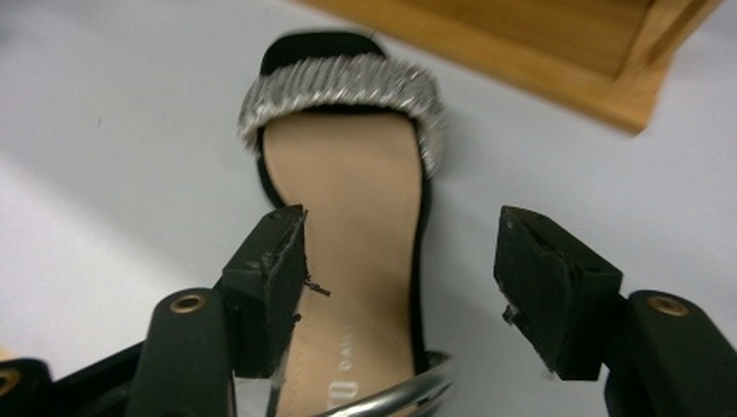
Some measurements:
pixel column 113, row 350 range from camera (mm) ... 176
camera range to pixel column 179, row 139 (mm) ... 215
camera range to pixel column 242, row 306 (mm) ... 70
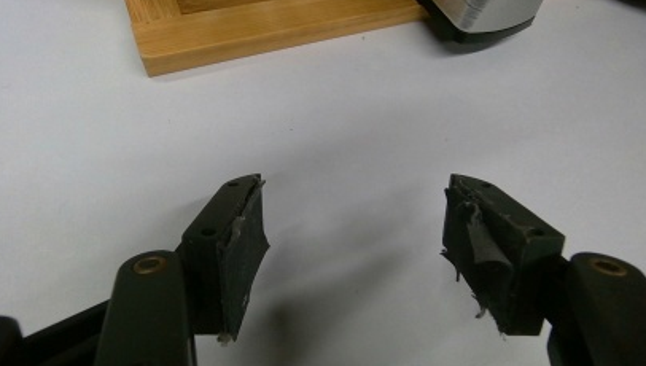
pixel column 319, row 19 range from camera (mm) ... 154
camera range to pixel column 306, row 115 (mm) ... 144
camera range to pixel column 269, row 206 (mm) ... 125
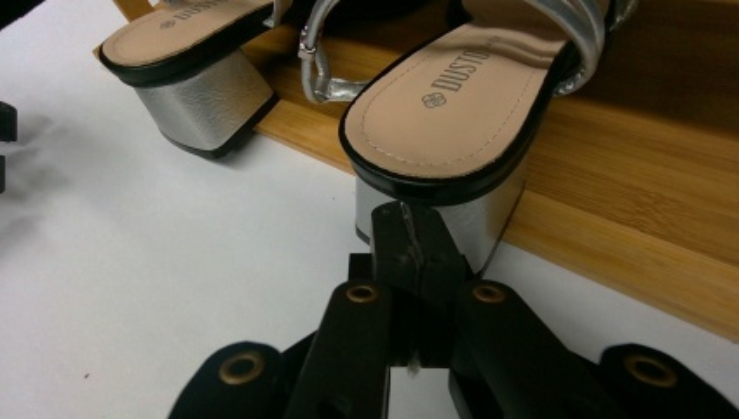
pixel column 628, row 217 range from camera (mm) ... 138
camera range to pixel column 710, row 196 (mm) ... 138
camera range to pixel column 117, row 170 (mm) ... 212
